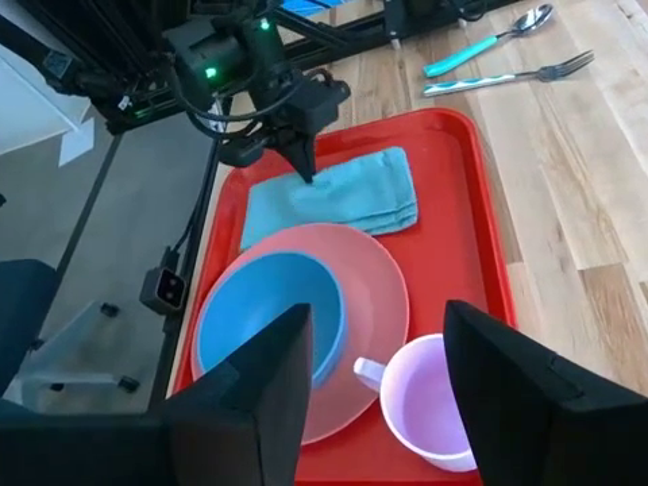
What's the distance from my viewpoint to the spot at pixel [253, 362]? 7.3 cm
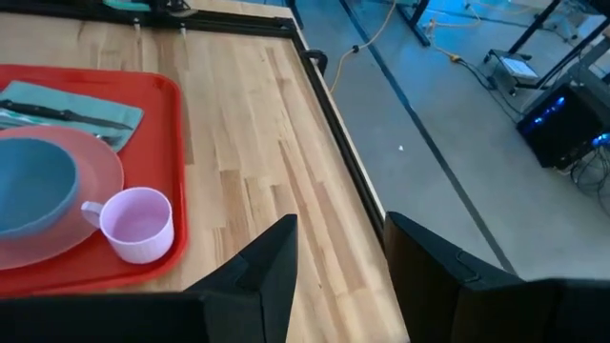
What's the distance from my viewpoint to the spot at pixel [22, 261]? 39.5 cm
